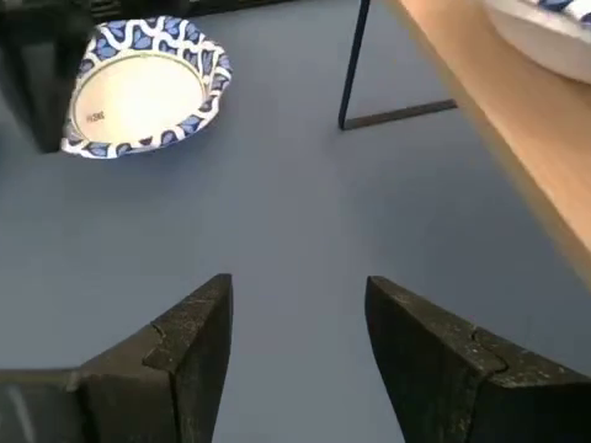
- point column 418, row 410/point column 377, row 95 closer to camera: point column 418, row 410
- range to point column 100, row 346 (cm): 27.8
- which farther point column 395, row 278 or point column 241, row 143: point column 241, row 143
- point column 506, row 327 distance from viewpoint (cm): 30.6
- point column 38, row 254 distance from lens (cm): 31.4
